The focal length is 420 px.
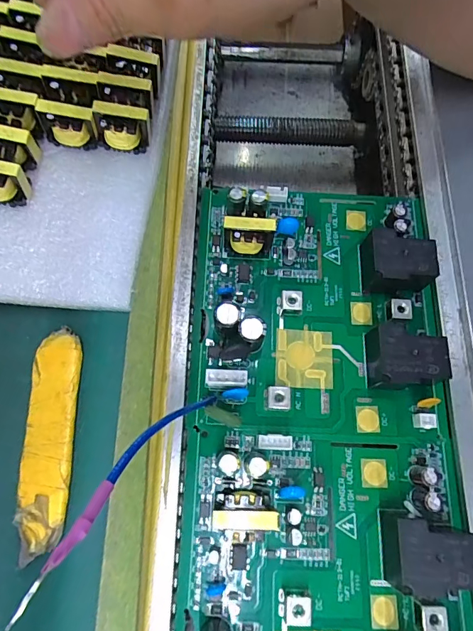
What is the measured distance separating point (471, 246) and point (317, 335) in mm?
92

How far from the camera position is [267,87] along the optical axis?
386mm

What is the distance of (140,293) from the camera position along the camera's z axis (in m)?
0.198

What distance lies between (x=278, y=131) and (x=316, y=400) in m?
0.229

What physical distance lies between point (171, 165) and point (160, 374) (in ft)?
0.371

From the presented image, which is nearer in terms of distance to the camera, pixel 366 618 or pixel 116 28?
pixel 116 28

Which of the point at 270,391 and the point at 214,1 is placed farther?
the point at 270,391

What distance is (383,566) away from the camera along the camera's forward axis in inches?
7.05

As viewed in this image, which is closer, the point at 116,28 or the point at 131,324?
the point at 116,28

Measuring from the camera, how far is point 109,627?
157 mm

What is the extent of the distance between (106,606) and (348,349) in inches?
5.86

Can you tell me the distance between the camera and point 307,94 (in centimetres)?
38.8

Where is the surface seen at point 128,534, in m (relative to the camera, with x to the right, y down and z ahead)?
(-0.043, 0.087, 0.165)

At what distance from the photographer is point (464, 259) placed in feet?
0.694

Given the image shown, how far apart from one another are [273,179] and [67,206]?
0.211 meters

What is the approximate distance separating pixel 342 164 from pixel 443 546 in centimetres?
30.1

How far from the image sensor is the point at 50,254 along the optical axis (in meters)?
0.193

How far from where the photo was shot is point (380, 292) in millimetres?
215

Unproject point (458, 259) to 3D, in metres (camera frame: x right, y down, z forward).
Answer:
(0.113, -0.029, 0.212)

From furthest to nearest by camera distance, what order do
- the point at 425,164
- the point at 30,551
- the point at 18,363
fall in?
1. the point at 425,164
2. the point at 18,363
3. the point at 30,551

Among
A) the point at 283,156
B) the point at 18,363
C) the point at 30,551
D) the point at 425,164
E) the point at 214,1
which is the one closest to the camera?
the point at 214,1

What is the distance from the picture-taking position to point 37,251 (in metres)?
0.192

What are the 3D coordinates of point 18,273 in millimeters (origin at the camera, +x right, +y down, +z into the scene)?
(-98, -19, 187)
